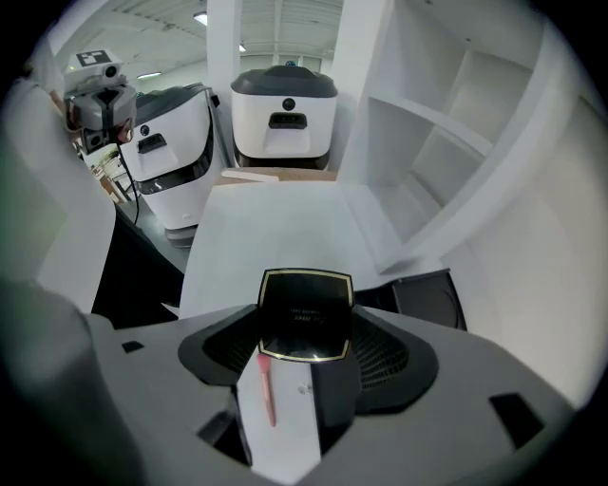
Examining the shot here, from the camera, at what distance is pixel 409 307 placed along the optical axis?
0.163 m

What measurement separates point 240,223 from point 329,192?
0.801ft

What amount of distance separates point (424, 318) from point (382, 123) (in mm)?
385

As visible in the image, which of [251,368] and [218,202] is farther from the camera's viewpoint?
[218,202]

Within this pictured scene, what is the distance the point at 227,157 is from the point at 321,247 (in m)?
1.211

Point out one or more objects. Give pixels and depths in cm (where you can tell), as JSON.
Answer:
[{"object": "thin pink stick", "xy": [266, 387]}, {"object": "gold-rimmed black compact", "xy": [307, 307], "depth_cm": 8.6}]

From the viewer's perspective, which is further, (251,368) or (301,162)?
(301,162)

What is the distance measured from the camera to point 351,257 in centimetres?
27.5

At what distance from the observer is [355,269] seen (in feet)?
0.861

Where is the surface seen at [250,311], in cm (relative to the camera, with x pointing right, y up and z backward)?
(-3.3, -4.2, -7.7)

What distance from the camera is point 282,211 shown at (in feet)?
1.070

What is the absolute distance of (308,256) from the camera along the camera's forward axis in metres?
0.269

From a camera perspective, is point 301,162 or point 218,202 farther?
point 301,162

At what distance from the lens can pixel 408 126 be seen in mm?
250

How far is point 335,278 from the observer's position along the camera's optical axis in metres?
0.094

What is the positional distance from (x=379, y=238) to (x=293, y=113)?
0.615 meters

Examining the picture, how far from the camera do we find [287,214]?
323 millimetres

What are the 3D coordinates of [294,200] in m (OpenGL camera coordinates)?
(-0.030, 0.099, -0.350)
